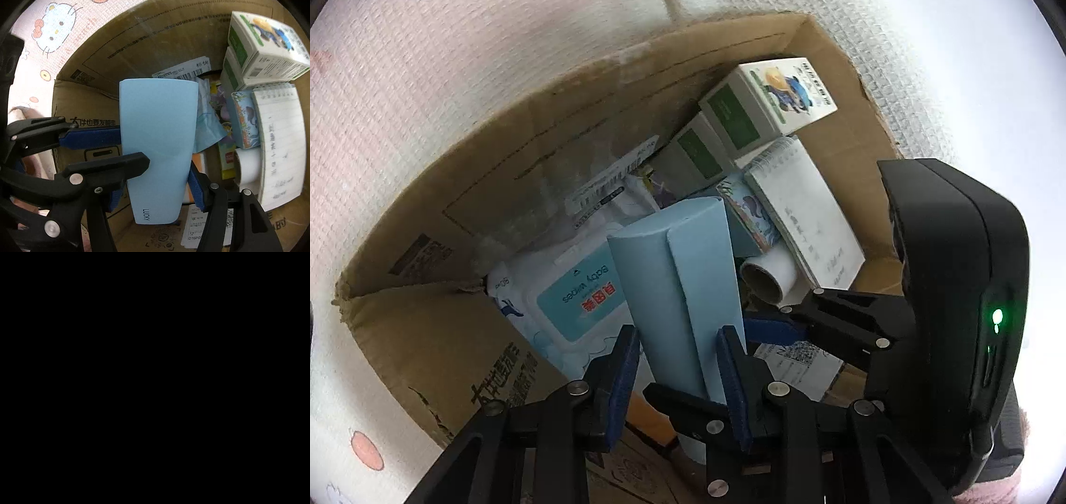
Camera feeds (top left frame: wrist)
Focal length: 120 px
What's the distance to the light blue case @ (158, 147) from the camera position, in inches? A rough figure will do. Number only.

4

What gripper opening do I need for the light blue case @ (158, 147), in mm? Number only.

61

